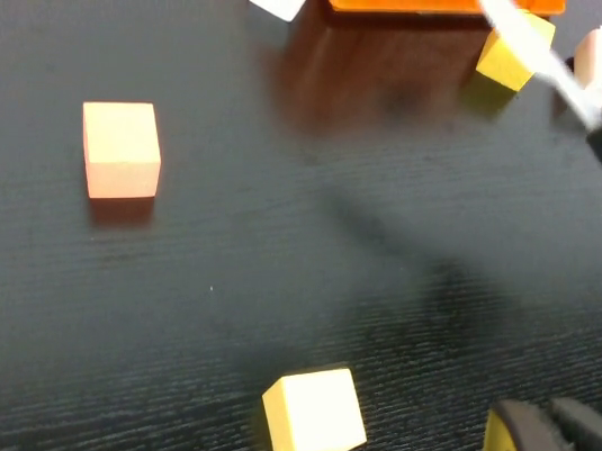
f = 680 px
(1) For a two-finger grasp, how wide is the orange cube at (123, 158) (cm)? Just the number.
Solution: 3.7
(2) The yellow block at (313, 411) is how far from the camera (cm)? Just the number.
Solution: 31.7
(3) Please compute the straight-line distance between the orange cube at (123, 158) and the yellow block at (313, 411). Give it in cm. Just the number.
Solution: 16.1
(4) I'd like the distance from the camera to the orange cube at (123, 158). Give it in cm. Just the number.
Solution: 35.1
